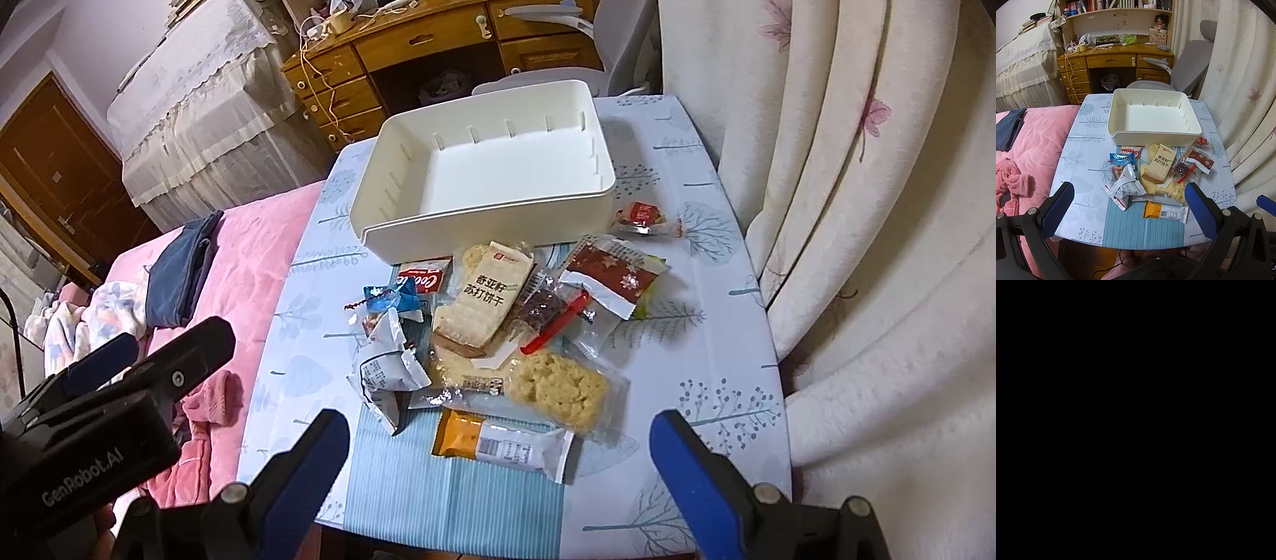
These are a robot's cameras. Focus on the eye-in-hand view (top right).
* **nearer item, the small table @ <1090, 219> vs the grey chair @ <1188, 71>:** small table
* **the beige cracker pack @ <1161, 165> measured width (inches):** 2.4
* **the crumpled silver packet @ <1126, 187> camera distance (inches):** 12.7
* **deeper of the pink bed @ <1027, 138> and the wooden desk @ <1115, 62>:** wooden desk
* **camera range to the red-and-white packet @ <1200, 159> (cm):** 35.8
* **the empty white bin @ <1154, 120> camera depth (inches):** 21.3
